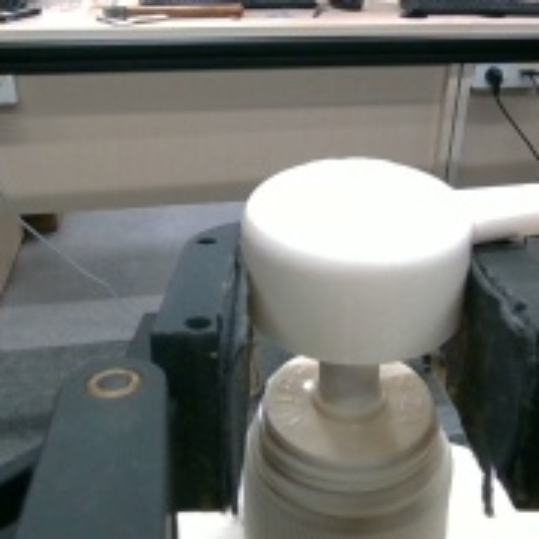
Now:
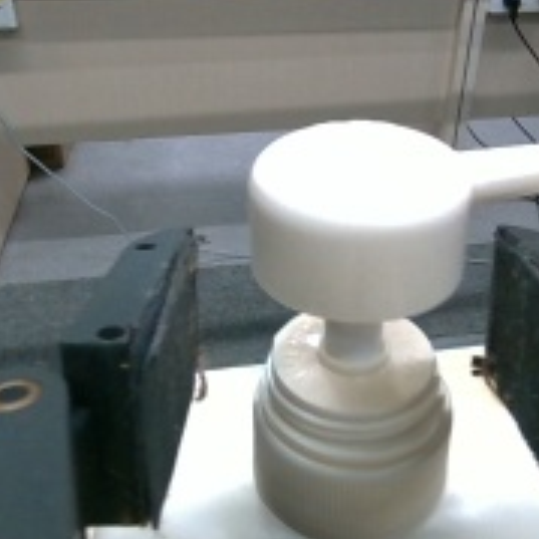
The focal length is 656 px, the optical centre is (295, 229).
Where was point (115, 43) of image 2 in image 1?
[112, 117]
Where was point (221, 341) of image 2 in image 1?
hidden
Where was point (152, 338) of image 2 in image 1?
on the gripper
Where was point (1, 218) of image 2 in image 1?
out of view
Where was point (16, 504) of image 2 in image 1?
on the gripper
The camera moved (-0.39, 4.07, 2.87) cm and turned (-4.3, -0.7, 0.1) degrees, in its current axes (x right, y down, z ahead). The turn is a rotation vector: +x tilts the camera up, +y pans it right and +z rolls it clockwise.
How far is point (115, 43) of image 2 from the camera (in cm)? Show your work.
Match in image 1: (112, 117)
Lens distortion: small
With the camera's turn undone = (112, 117) rotated by (4.3, 0.7, -0.1) degrees = (118, 66)
Shift in y = 66 - 43 = 23 px
Pixels from centre = 66 - 229 = -163 px
Depth = (focal length * move down - pixels from centre * move ahead) / shift = (656 * 4.07 - (-163) * 2.87) / 23 = (2669.92 - (-467.81)) / 23 = 3137.73 / 23 = 136.4 cm
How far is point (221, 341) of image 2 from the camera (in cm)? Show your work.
Match in image 1: hidden, so can't triangulate
Depth ~ 129.4 cm
